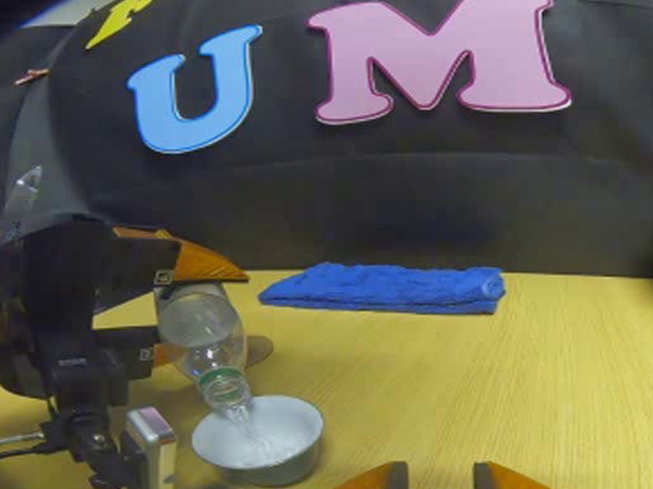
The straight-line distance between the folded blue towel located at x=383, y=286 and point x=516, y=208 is 10 inches.
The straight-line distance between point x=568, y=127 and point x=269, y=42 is 21 inches.
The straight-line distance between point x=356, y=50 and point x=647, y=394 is 26 inches.
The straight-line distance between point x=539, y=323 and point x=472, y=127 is 14 inches.
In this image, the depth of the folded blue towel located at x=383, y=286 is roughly 24 inches.
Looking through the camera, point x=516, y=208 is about 23 inches away.
